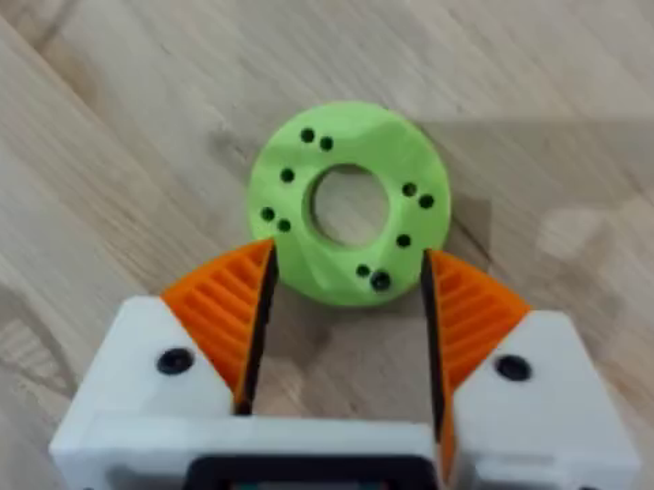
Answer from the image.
[request] Please verify whether the lens is less than 200mm from the surface at 199,139. Reply YES or NO.
[reply] NO
[request] camera to the surface at 7,400 distance pls
Answer in mm. Reply in plain English.
[reply] Somewhere near 277mm.
[request] Camera-to-surface at 232,225 range? Answer in mm. Reply in plain English.
[reply] Maybe 242mm.
[request] Tell me the distance from the camera to the surface at 258,410. Answer in mm. Reply in plain English.
[reply] I'd say 255mm.
[request] Tell me the distance from the camera to the surface at 338,120. Answer in mm. Reply in plain English.
[reply] Estimated at 211mm.
